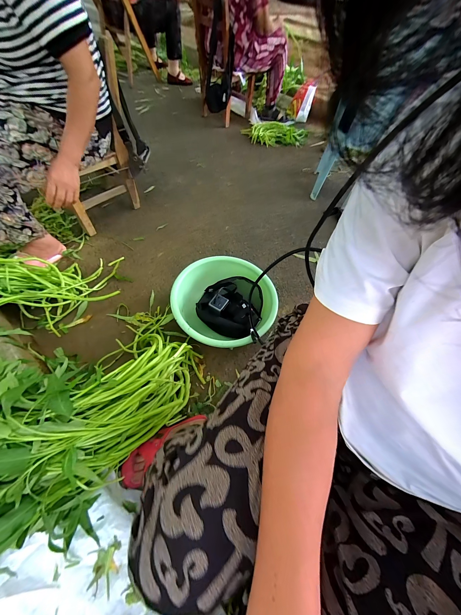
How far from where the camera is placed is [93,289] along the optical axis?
2.701 ft

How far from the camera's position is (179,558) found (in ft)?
0.627

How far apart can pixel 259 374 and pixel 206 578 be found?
0.189m

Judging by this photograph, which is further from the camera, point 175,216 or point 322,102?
point 322,102

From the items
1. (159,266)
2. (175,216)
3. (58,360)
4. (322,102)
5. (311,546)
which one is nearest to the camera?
(311,546)

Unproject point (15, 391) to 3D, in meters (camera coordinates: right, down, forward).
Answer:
(-0.399, 0.156, 0.417)

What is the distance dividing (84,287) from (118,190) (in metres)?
0.511

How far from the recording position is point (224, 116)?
1699 millimetres

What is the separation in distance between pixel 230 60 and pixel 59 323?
5.870 feet

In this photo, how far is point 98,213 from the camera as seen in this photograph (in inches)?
41.47

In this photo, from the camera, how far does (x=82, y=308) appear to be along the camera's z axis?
30.59 inches

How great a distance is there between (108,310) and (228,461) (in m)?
0.738

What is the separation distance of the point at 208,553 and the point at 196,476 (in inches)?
2.18

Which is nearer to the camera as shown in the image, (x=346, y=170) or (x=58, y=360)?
(x=58, y=360)

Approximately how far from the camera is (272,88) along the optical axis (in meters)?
1.670

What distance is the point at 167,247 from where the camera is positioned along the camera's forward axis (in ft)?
3.285

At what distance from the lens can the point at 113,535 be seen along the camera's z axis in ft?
1.370

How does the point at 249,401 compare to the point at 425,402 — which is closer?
the point at 425,402

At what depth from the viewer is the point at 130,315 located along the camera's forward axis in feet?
2.623

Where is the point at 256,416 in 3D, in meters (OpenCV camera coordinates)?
(0.030, 0.124, 0.257)

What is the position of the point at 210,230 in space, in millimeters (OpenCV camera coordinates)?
(-98, -375, 1099)

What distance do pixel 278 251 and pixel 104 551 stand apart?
3.511ft

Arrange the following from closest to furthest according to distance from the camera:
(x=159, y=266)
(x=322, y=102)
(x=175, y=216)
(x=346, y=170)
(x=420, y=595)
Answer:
(x=420, y=595) → (x=159, y=266) → (x=175, y=216) → (x=346, y=170) → (x=322, y=102)
